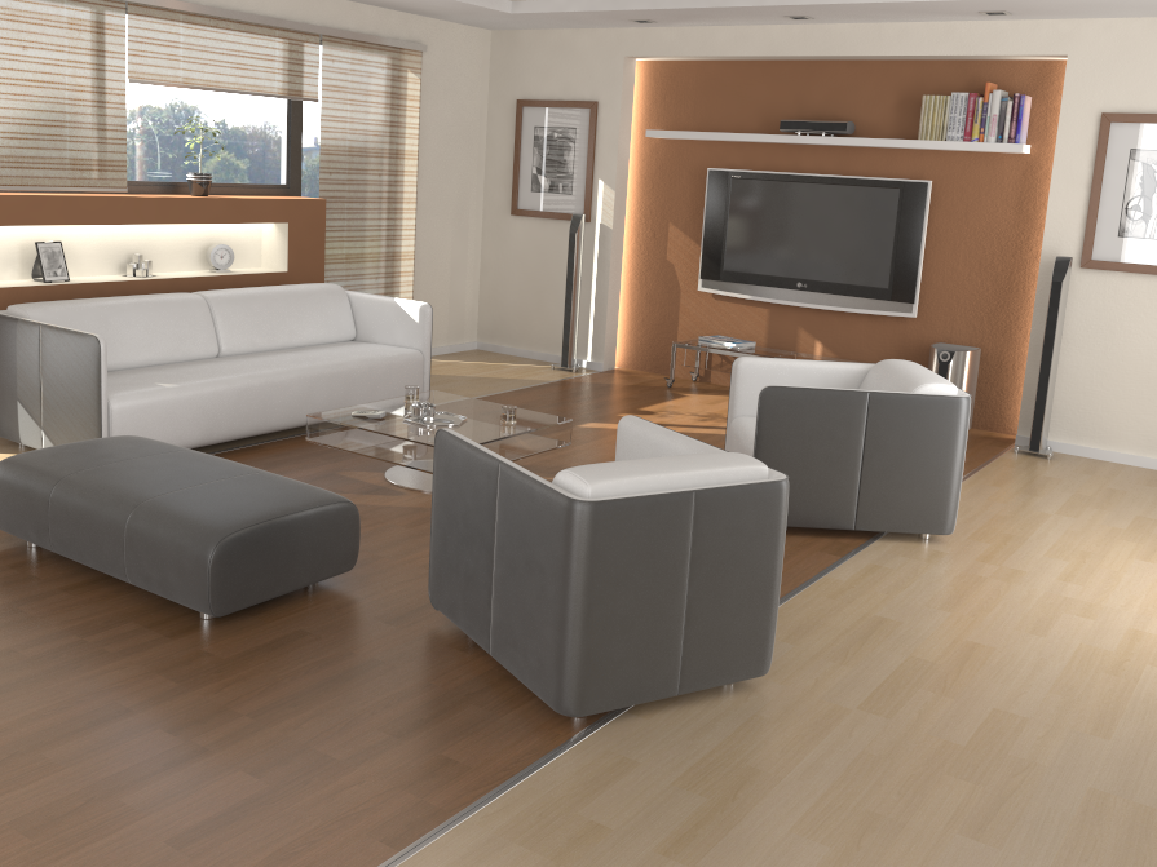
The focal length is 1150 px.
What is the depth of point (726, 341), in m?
8.043
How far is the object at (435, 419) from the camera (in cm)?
540.7
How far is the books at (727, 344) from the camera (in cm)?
805.6
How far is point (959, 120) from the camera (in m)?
7.084
